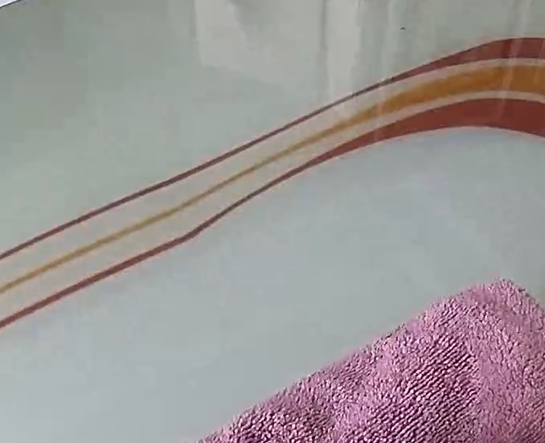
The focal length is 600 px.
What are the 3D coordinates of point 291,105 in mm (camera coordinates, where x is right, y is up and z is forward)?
(10, 68, 349)

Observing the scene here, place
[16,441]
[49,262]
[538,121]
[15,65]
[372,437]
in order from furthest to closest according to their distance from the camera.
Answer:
[15,65] > [538,121] > [49,262] > [16,441] > [372,437]

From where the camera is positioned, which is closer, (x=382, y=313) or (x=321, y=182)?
(x=382, y=313)

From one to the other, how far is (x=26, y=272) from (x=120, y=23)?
0.255 metres

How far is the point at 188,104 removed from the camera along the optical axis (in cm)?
35.6

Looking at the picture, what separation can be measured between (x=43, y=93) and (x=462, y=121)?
0.265 m

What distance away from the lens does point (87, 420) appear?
21.1 cm

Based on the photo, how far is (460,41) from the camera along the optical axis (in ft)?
1.357

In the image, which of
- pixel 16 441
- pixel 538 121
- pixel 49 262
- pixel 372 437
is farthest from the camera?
pixel 538 121

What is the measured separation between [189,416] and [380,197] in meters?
0.140

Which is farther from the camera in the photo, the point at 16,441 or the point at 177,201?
the point at 177,201

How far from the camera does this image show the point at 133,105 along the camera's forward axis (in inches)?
14.19

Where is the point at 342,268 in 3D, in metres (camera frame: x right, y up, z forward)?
(0.029, -0.020, 0.257)

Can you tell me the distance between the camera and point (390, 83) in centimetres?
36.7

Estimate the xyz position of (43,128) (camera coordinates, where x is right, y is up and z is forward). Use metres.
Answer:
(-0.140, 0.063, 0.353)

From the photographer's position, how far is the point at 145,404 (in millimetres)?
215

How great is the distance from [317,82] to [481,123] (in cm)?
10.1

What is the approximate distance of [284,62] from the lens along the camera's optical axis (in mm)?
389

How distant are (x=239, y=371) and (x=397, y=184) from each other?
0.421 ft

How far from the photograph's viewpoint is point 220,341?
233 mm

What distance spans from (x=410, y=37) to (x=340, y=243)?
0.711 ft

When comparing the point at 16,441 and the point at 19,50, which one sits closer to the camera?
the point at 16,441

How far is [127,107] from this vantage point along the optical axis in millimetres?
360
